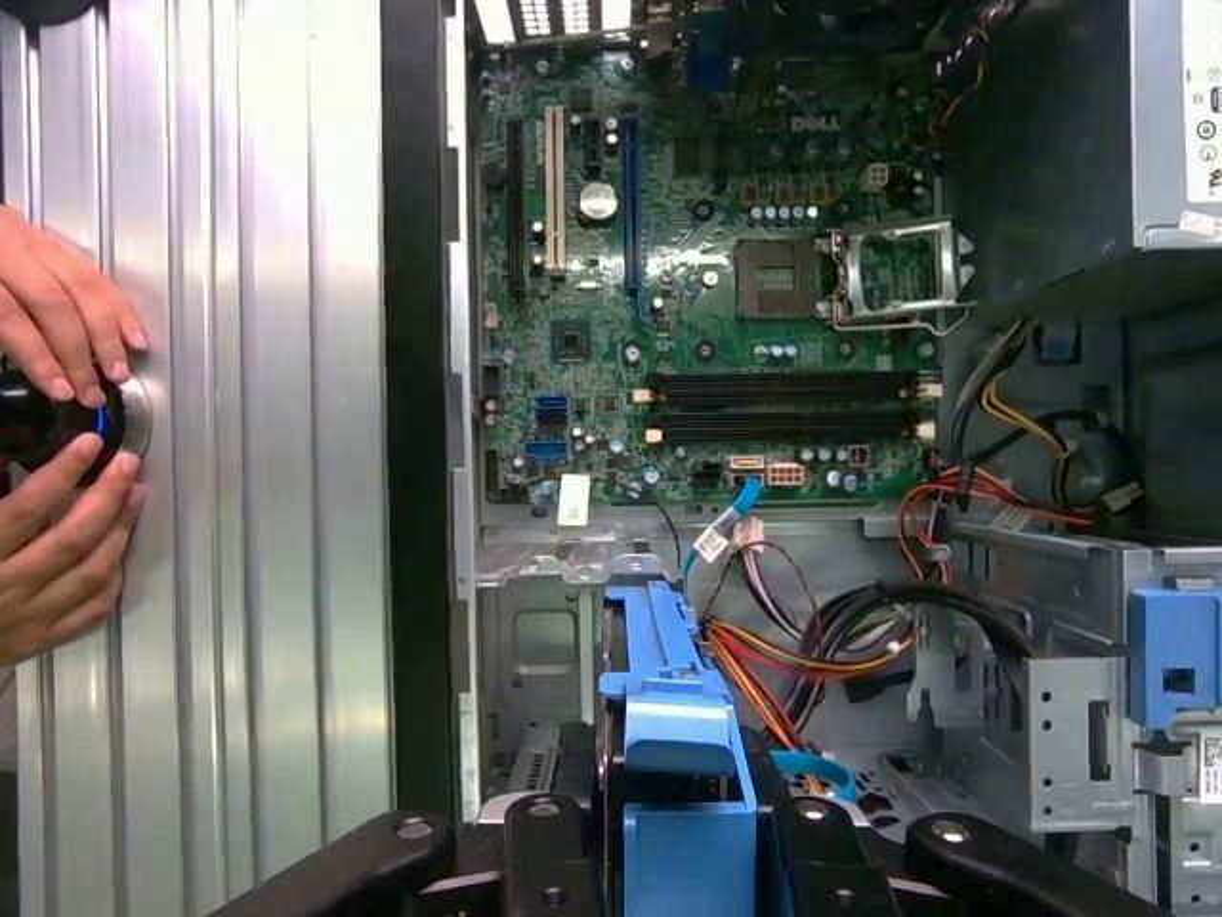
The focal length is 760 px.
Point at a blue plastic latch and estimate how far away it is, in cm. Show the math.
Position in the image: (1173, 625)
Edges: (1175, 591), (1175, 715)
Apparent span = 715 - 591 = 124 px
Actual span ≈ 4.2 cm
Distance = focal length · actual span / apparent span = 760 · 4.2 / 124 = 25.7 cm
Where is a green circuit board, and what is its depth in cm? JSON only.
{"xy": [749, 170], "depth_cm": 40.2}
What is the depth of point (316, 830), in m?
0.424
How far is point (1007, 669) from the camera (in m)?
0.312
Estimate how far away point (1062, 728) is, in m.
0.260
